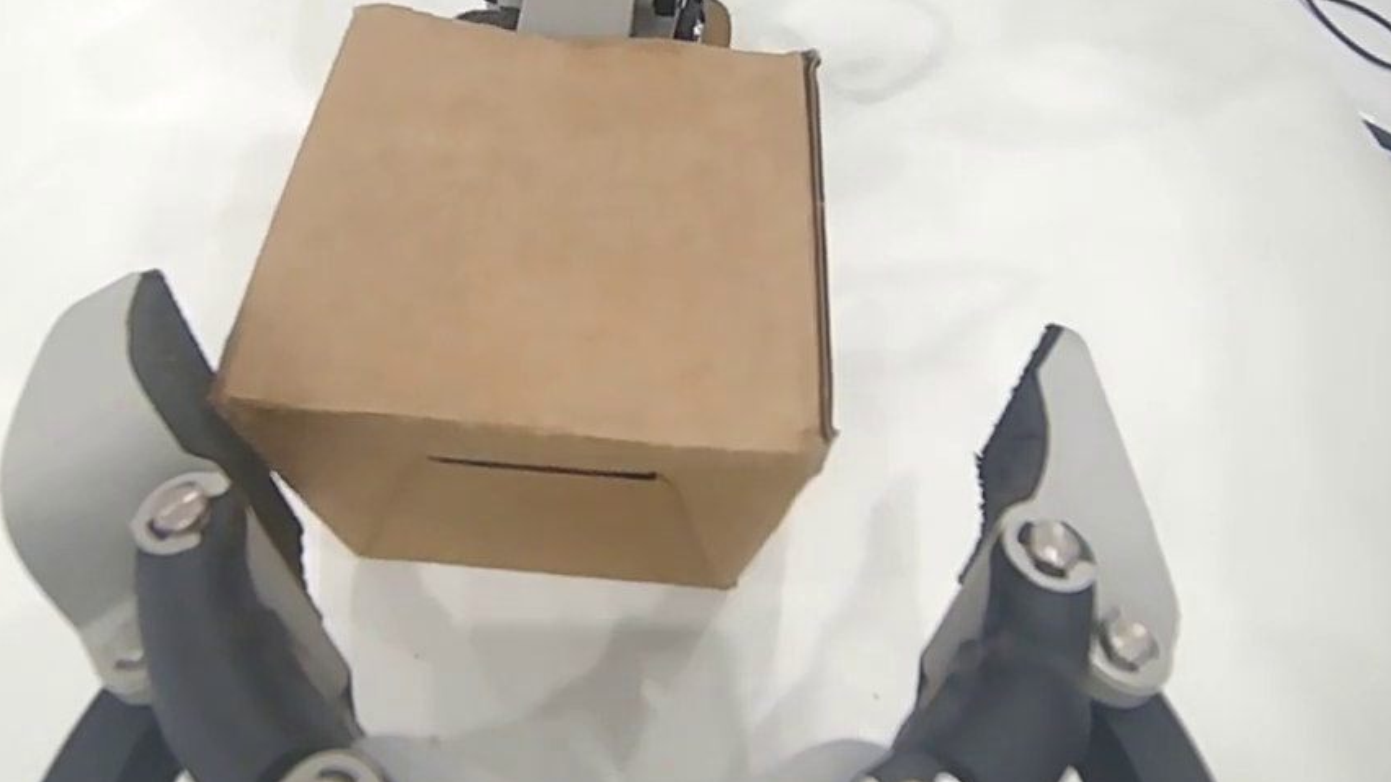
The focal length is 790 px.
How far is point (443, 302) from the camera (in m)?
0.110
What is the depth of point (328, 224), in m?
0.115
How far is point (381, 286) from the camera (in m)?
0.111
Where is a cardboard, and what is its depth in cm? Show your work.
Location: (533, 319)
Endpoints: (257, 267), (826, 334)
Size in pixels = √((826 - 257)² + (334 - 267)²) = 573 px
Real size ≈ 8.1 cm
Depth = focal length · real size / size in pixels = 790 · 8.1 / 573 = 11.2 cm
